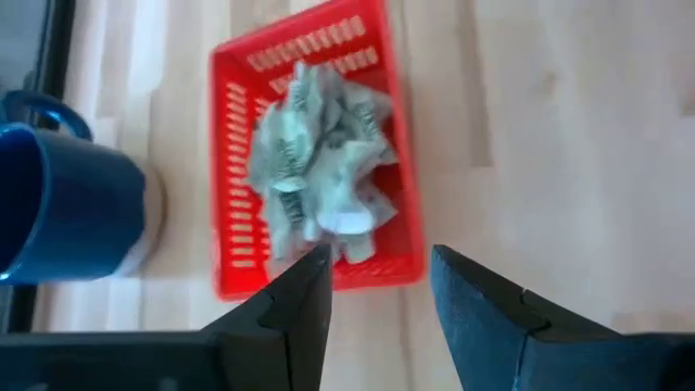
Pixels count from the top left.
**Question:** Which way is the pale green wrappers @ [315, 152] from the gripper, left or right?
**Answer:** left

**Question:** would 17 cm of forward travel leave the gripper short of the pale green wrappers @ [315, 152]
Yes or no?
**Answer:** no

